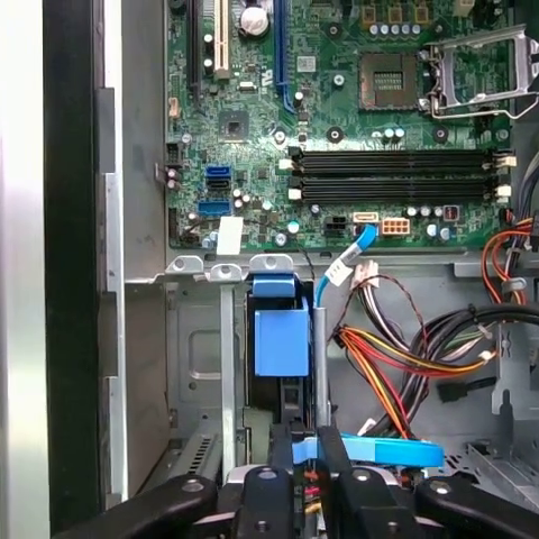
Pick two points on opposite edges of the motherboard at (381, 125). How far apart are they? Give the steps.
Real size ≈ 24.2 cm
Endpoints: (167, 125), (509, 125)
Apparent size = 509 - 167 = 342 px
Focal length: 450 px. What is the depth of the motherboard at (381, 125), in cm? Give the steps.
Distance = focal length × real size / apparent size = 450 × 24.2 / 342 = 31.8 cm
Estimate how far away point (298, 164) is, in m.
0.307
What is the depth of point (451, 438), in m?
0.330
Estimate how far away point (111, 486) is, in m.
0.166
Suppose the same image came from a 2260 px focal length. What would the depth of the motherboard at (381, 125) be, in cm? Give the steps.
Distance = focal length × real size / apparent size = 2260 × 24.2 / 342 = 159.9 cm
